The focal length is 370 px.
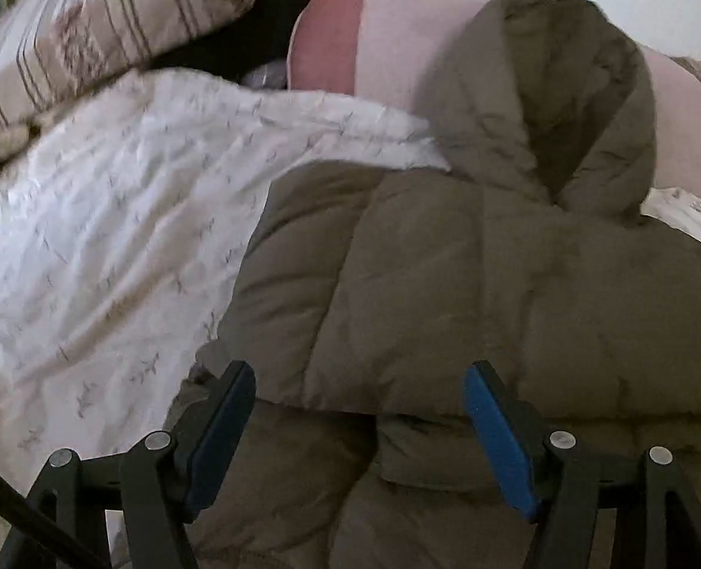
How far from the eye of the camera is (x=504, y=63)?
10.44 inches

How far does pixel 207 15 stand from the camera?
0.38 metres

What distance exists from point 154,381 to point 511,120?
0.35 meters

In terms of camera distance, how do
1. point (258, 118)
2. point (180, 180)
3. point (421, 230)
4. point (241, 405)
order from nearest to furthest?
1. point (241, 405)
2. point (421, 230)
3. point (180, 180)
4. point (258, 118)

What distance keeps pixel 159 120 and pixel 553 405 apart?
1.664 feet

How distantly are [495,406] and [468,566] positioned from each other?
9.2cm

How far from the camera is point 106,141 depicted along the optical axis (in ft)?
1.26

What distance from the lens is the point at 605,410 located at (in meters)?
0.13

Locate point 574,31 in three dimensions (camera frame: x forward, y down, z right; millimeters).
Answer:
(274, -278, 246)

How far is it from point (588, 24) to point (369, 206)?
1.161 feet

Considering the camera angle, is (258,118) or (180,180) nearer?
(180,180)

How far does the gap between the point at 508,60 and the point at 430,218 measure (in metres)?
0.20

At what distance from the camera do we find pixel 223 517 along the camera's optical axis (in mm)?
126

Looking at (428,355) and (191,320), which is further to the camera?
(191,320)

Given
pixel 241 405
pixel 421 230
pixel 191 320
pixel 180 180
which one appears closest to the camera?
pixel 241 405

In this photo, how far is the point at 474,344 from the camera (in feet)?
0.49

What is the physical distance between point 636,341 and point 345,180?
0.20 m

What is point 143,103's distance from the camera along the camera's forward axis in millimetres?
420

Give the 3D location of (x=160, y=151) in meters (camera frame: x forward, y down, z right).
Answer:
(0.362, -0.152, -0.221)

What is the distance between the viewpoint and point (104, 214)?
301 millimetres

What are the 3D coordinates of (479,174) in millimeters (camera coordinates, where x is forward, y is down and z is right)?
(292, -94, 111)

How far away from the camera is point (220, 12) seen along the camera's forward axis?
37.8 centimetres

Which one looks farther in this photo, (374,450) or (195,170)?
(195,170)
